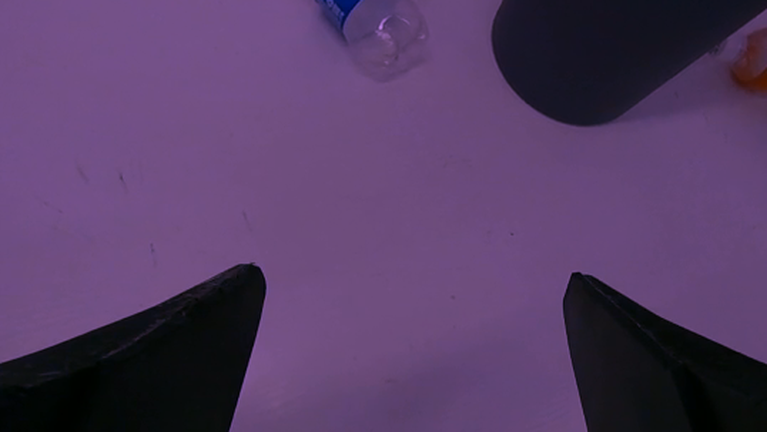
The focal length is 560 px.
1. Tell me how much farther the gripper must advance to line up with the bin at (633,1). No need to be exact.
27 cm
